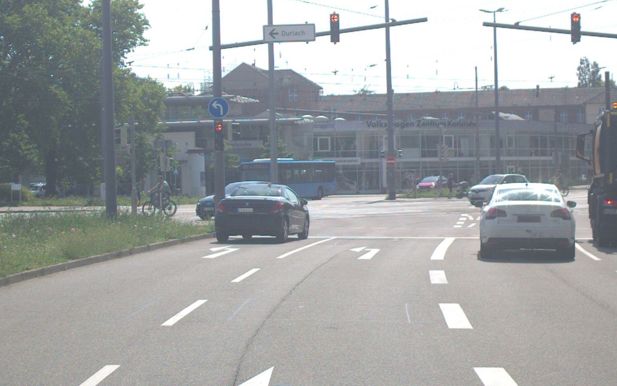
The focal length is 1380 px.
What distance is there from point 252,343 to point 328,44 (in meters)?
27.5

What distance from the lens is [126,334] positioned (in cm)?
1359

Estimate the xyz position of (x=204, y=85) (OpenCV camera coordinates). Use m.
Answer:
(-3.00, -3.08, 39.75)

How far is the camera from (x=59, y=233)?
26.5 meters

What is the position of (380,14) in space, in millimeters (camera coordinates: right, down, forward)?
(2059, -5069, 39630)

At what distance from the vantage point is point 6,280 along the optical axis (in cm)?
1871

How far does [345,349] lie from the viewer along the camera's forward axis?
12.4 metres

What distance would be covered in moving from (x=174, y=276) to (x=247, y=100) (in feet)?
62.8

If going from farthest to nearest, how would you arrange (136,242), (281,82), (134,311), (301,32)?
(281,82) > (301,32) > (136,242) > (134,311)

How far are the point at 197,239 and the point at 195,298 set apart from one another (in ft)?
49.6

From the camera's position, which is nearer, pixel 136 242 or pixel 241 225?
pixel 136 242

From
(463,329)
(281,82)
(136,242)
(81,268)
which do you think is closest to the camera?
(463,329)

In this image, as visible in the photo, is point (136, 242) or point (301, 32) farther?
point (301, 32)

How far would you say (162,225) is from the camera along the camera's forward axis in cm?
3135

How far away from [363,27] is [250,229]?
9687 millimetres

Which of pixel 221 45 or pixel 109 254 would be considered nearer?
pixel 109 254

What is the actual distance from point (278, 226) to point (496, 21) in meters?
11.1

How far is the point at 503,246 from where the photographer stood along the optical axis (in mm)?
26299

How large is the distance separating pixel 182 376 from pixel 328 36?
2945 centimetres

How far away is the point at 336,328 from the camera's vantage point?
14231 millimetres

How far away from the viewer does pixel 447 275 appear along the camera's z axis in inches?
857

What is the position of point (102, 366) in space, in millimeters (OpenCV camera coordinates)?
(-1683, 1409, 11232)

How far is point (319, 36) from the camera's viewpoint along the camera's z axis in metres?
39.6
